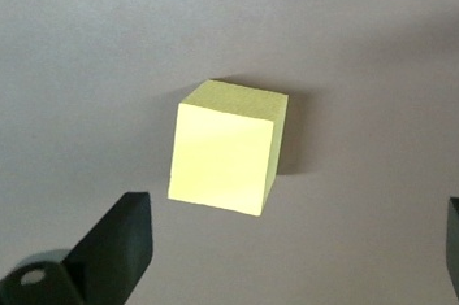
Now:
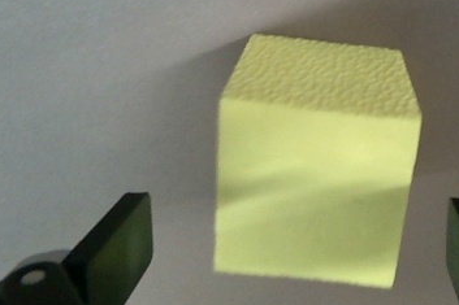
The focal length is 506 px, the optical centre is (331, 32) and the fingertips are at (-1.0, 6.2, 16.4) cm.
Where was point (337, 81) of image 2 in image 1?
[242, 103]
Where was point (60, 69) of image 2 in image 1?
[99, 91]
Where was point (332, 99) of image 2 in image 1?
[234, 110]
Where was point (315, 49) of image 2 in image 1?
[238, 89]
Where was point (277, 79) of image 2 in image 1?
[211, 100]
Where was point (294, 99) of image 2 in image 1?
[215, 108]
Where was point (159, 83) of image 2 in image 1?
[152, 104]
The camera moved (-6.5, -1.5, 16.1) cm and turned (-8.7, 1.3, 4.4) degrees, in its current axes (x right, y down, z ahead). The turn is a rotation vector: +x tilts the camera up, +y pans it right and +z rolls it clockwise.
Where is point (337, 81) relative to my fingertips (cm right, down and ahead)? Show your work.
Same point in image 1: (242, 103)
Lens distortion: small
Without the rotation = (242, 103) rotated by (8.7, -1.3, -4.4) degrees = (234, 33)
Parallax in x = 234 − 337 = -103 px
Pixels from centre = 234 − 331 = -97 px
Depth = (focal length × move right − pixels from centre × move ahead) / parallax = (506 × (-6.5) − (-97) × 16.1) / (-103) = (-3289 − (-1561.7)) / (-103) = -1727.3 / (-103) = 16.8 cm
Right of the camera = (x − centre x) × depth / focal length = (337 − 331) × 16.8 / 506 = 0.2 cm
Down from the camera = (y − centre y) × depth / focal length = (81 − 32) × 16.8 / 506 = 1.6 cm
Offset = (right, down, depth) − fingertips = (0.2, 1.6, 16.8) − (-1.0, 6.2, 16.4) = (1.2, -4.6, 0.4) cm
Would closing now pinch that exact spot? no
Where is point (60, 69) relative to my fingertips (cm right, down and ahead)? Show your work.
Same point in image 1: (99, 91)
Lens distortion: small
Without the rotation = (99, 91) rotated by (8.7, -1.3, -4.4) degrees = (89, 32)
Parallax in y = 32 − 69 = -37 px
Pixels from centre = 32 − 32 = 0 px
Depth = (focal length × move down − pixels from centre × move ahead) / parallax = (506 × (-1.5) − 0 × 16.1) / (-37) = (-759 − 0) / (-37) = -759 / (-37) = 20.5 cm
Right of the camera = (x − centre x) × depth / focal length = (60 − 331) × 20.5 / 506 = -11.0 cm
Down from the camera = (y − centre y) × depth / focal length = (69 − 32) × 20.5 / 506 = 1.5 cm
Offset = (right, down, depth) − fingertips = (-11.0, 1.5, 20.5) − (-1.0, 6.2, 16.4) = (-10.0, -4.7, 4.1) cm
Would closing now pinch that exact spot? no
